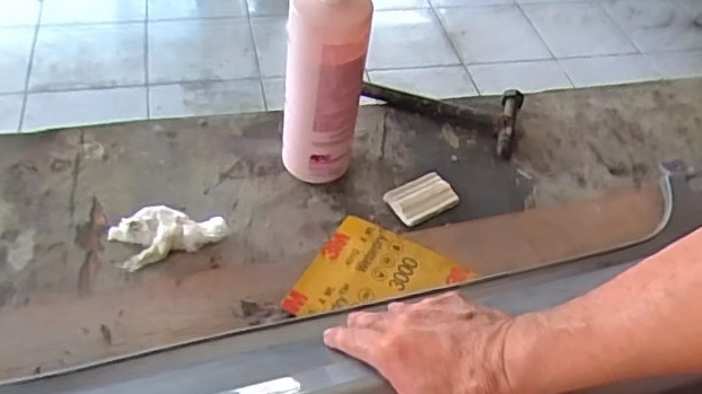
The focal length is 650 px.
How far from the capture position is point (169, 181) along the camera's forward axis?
71.3cm

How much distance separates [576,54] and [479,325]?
1753 millimetres

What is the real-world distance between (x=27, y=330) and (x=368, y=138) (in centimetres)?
41.5

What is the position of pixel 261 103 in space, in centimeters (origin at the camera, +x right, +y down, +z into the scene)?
(-23.7, -24.7, 170.8)

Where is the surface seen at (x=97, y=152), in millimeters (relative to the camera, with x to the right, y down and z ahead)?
(-287, -50, 737)

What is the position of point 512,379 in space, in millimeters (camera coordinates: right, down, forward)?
(101, 114, 417)

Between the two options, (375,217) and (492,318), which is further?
(375,217)

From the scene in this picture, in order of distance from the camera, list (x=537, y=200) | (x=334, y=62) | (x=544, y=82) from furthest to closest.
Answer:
(x=544, y=82)
(x=537, y=200)
(x=334, y=62)

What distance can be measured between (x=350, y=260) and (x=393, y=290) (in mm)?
55

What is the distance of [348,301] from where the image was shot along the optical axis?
0.63 m

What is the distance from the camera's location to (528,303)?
0.61 metres

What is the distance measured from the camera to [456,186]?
75.3 cm

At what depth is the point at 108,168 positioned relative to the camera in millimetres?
716

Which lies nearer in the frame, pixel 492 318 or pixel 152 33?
pixel 492 318

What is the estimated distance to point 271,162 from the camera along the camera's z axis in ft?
2.46

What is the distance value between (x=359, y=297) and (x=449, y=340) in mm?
202

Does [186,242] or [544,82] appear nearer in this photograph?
[186,242]

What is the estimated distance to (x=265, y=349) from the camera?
55.5cm

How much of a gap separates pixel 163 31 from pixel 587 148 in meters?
1.34

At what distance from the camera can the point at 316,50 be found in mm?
611

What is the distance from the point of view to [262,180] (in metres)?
0.73

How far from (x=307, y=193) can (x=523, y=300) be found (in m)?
0.26

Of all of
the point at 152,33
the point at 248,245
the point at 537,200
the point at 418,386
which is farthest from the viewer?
the point at 152,33
